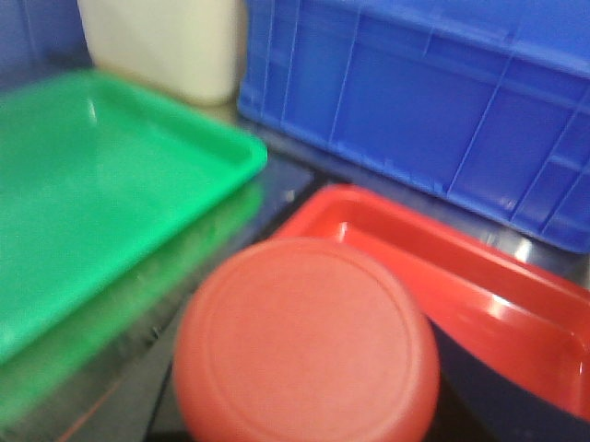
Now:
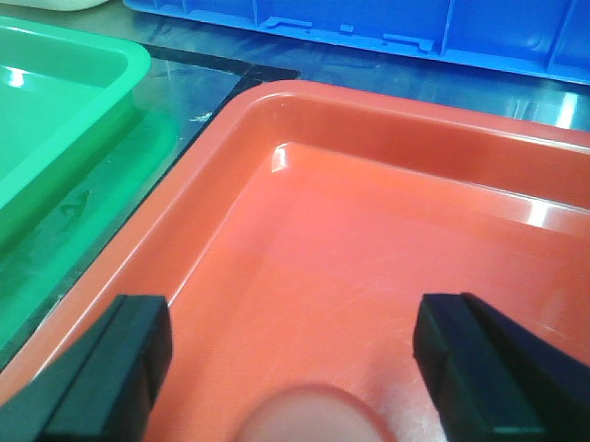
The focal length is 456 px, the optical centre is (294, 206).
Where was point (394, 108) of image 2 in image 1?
[418, 221]
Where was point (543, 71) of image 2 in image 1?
[508, 221]
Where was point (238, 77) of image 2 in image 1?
[312, 176]
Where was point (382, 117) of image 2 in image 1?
[410, 225]
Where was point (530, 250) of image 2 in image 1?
[485, 322]
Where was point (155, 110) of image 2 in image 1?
[256, 184]
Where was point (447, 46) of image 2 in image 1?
[451, 190]
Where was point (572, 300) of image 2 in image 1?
[504, 353]
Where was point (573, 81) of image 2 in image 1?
[525, 233]
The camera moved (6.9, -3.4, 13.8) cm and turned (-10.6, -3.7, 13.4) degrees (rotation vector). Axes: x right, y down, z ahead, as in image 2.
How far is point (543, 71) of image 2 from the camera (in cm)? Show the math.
In image 1: (508, 221)
Lens distortion: small
Corrected for the turn = (508, 221) rotated by (10.6, 3.7, -13.4) degrees = (537, 79)
Shift in y = 79 - 71 = 8 px, too small to triangulate
Estimated depth ≈ 27.6 cm
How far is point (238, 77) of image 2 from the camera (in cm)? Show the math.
In image 1: (312, 176)
Lens distortion: small
Corrected for the turn = (312, 176) rotated by (10.6, 3.7, -13.4) degrees = (325, 83)
Shift in x = 325 - 238 = 87 px
Pixels from centre = 325 - 294 = 31 px
Depth = (focal length × move right - pixels from centre × move ahead) / shift = (456 × 6.9 - 31 × 13.8) / 87 = (3146.4 - 427.8) / 87 = 2718.6 / 87 = 31.2 cm
